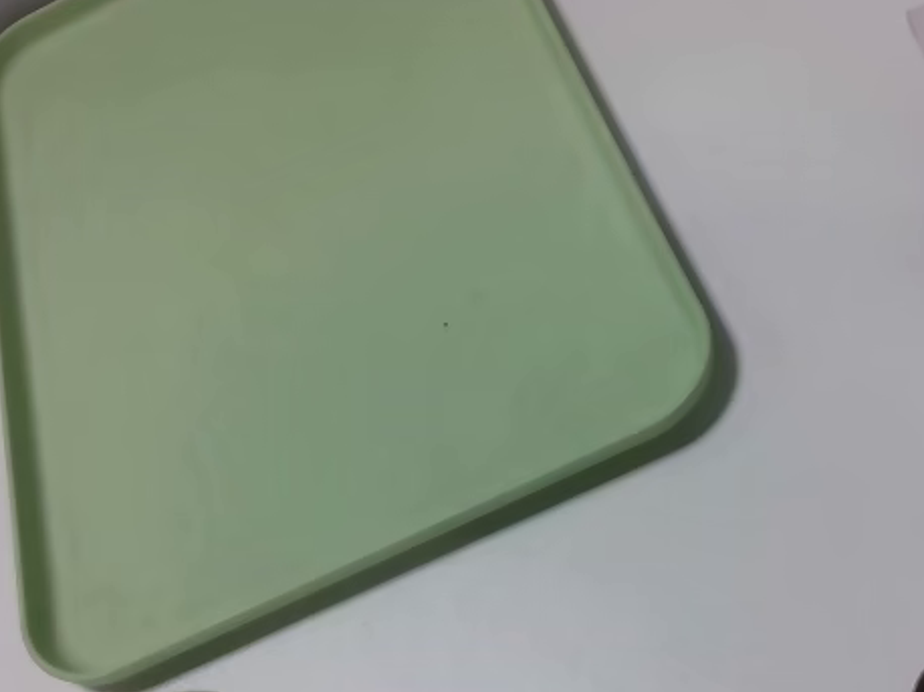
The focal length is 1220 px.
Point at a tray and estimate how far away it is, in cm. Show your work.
Location: (339, 283)
Edges: (3, 388), (596, 103)
Apparent size = sqrt((596 - 3)^2 + (388 - 103)^2) = 658 px
Physical size: about 26.6 cm
Depth = focal length * physical size / apparent size = 1220 * 26.6 / 658 = 49.3 cm
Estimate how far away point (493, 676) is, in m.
0.39
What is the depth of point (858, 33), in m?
0.46
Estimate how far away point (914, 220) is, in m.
0.42
